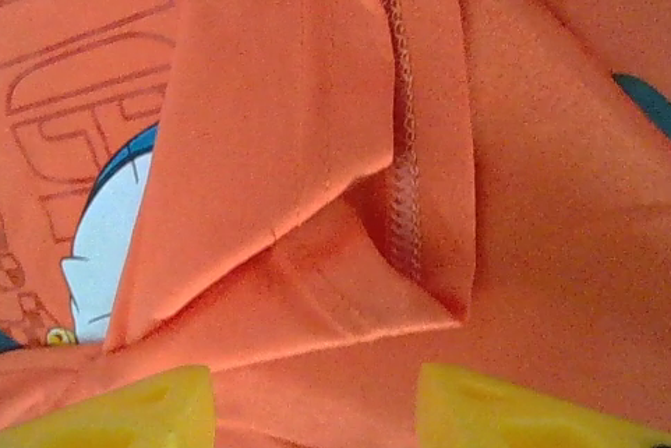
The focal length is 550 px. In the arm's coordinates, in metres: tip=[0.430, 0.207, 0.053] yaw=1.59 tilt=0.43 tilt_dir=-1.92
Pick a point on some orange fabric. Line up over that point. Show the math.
Orange fabric: at (587, 274)
Spot straight below the gripper: (351, 334)
Error right in the picture ≈ 0.042 m
Error up in the picture ≈ 0.014 m
Picture right, in the arm's axes = (cos(yaw), sin(yaw)) = (cos(1.59), sin(1.59)) = (-0.019, 1.000)
Picture up, in the arm's axes = (-sin(yaw), cos(yaw)) = (-1.000, -0.019)
Move = error right × picture right + error up × picture up = 0.042 × (-0.019, 1.000) + 0.014 × (-1.000, -0.019) = (-0.015, 0.042) m
Goal = tip + move = (0.430, 0.207) + (-0.015, 0.042) = (0.415, 0.249) m
Distance to move = √((-0.015)² + 0.042²) = 0.045 m
Lined up to begin with (within 0.02 m)? 0.045 ≥ 0.02, so no
